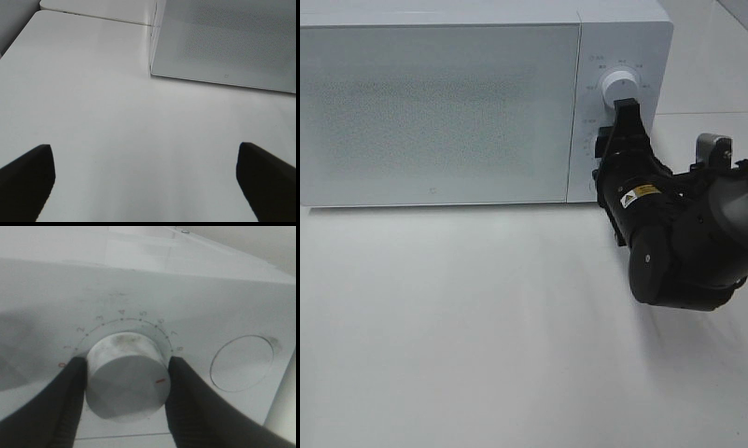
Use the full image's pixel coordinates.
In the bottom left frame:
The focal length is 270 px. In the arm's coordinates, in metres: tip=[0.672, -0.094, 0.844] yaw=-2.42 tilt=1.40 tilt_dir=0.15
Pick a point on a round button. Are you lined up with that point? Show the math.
Round button: at (242, 363)
Where the gripper would land if lowered straight down: (218, 378)
Error right in the image ≈ 0.003 m
Error up in the image ≈ 0.008 m
Image right, in the arm's axes = (cos(yaw), sin(yaw)) = (cos(-2.42), sin(-2.42)) = (-0.751, -0.661)
Image up, in the arm's axes = (-sin(yaw), cos(yaw)) = (0.661, -0.751)
Move = error right · image right + error up · image up = 0.003 · (-0.751, -0.661) + 0.008 · (0.661, -0.751) = (0.003, -0.008) m
New position = tip + move = (0.672, -0.094) + (0.003, -0.008) = (0.675, -0.102) m
Length of the move = √(0.003² + (-0.008)²) = 0.009 m
Lined up (within 0.02 m)? 0.009 < 0.02, so yes
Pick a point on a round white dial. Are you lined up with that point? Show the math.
Round white dial: at (125, 381)
Where the gripper would land if lowered straight down: (218, 378)
Error right in the image ≈ 0.016 m (measured parallel to the ground, though from here the point appears left of the landing spot)
Error up in the image ≈ 0.000 m
Image right, in the arm's axes = (cos(yaw), sin(yaw)) = (cos(-2.42), sin(-2.42)) = (-0.751, -0.661)
Image up, in the arm's axes = (-sin(yaw), cos(yaw)) = (0.661, -0.751)
Move = error right · image right + error up · image up = 0.016 · (-0.751, -0.661) + 0.000 · (0.661, -0.751) = (-0.012, -0.011) m
New position = tip + move = (0.672, -0.094) + (-0.012, -0.011) = (0.660, -0.105) m
Length of the move = √((-0.012)² + (-0.011)²) = 0.016 m
Lined up (within 0.02 m)? 0.016 < 0.02, so yes
